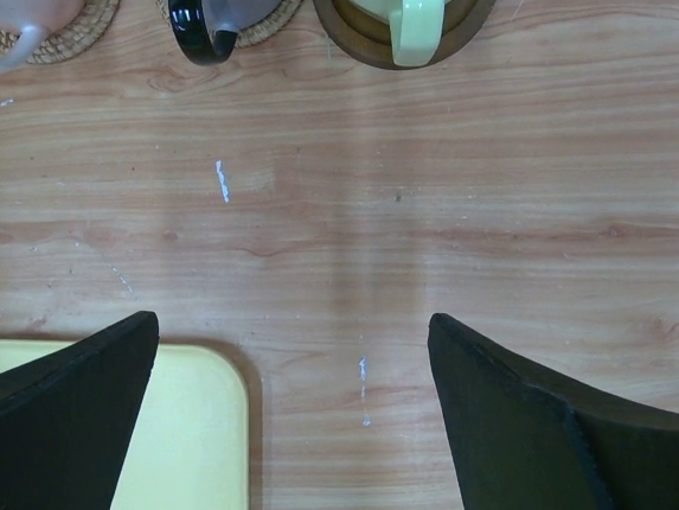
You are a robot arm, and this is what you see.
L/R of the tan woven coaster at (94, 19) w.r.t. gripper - left
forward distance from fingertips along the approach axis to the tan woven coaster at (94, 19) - 0.222 metres
